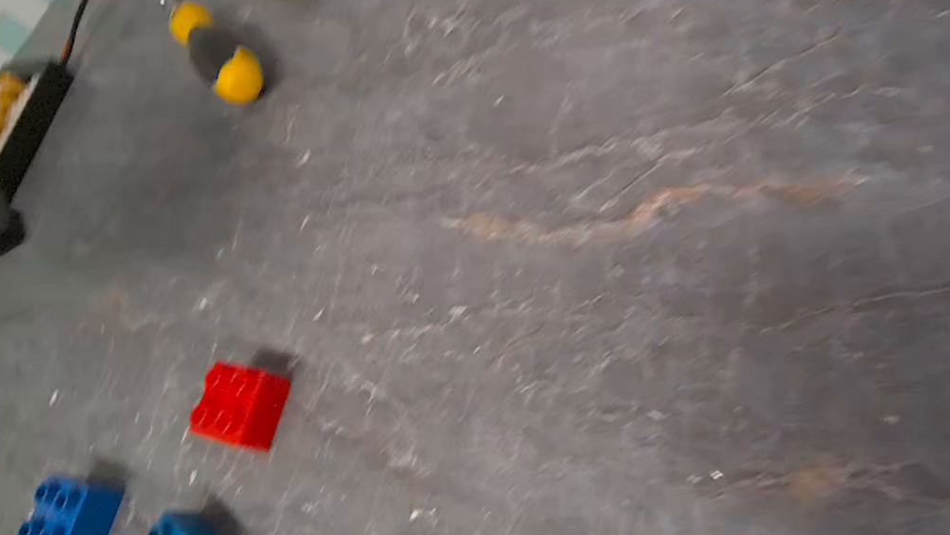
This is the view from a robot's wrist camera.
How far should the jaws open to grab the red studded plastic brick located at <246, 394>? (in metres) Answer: Approx. 0.035 m.
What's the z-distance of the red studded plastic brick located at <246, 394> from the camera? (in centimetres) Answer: Approx. 28.4 cm.
